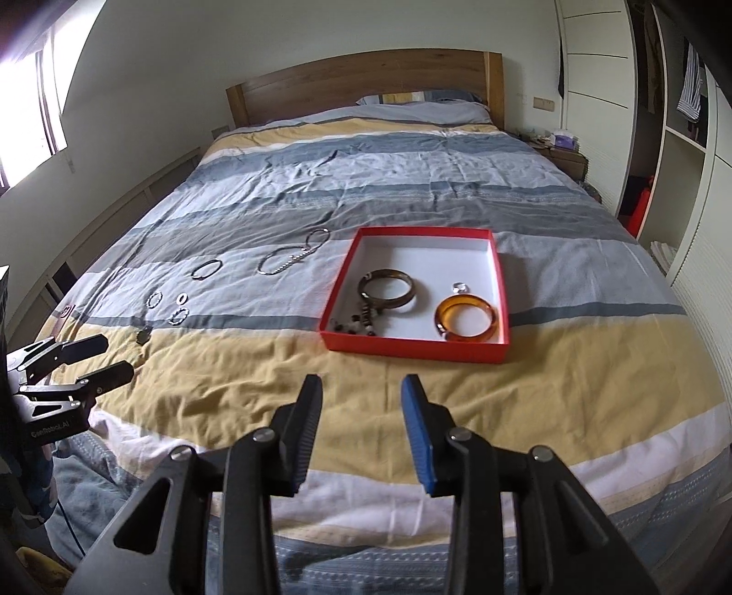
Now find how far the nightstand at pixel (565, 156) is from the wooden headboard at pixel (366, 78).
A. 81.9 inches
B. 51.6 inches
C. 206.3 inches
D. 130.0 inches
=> B. 51.6 inches
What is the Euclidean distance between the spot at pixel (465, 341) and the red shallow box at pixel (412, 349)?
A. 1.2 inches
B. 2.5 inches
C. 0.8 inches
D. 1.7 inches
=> B. 2.5 inches
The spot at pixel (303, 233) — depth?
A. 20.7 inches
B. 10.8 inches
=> A. 20.7 inches
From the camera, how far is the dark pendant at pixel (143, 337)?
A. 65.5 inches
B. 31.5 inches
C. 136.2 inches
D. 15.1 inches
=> D. 15.1 inches
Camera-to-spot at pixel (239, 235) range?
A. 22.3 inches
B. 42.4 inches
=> A. 22.3 inches
